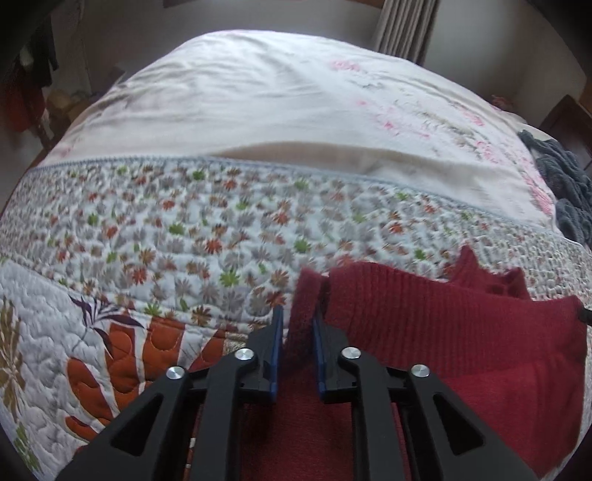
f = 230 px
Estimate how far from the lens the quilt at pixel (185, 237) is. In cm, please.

about 15.3 centimeters

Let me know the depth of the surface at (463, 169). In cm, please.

about 25.1 centimeters

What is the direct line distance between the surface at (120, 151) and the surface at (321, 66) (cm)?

about 46.9 centimeters

